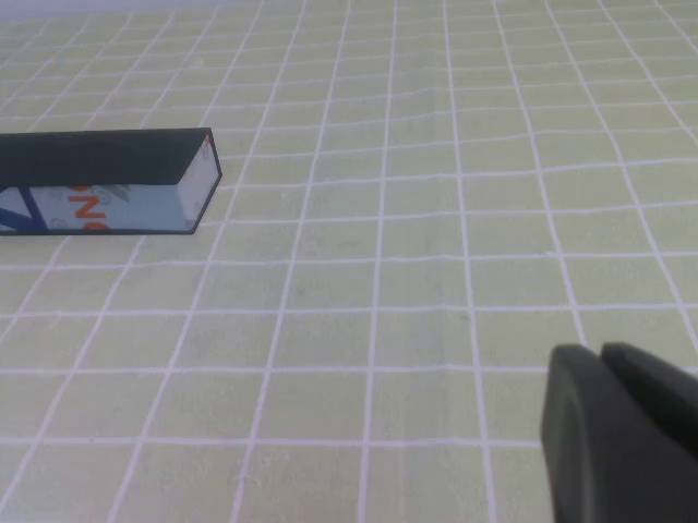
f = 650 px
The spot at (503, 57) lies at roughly 55.3 cm from the camera.
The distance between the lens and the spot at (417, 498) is 25.4 cm.
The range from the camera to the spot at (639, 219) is 37.6 cm.
